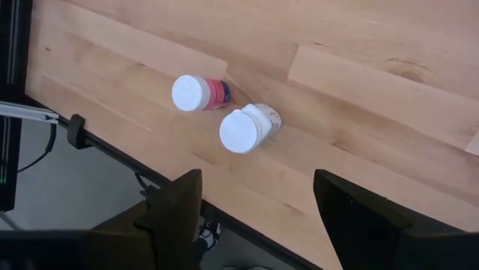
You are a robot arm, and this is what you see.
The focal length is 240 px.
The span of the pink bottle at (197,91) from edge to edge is 3.5cm.
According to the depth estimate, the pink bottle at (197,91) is 25.1cm from the camera.
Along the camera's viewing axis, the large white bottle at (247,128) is 22.9cm out.
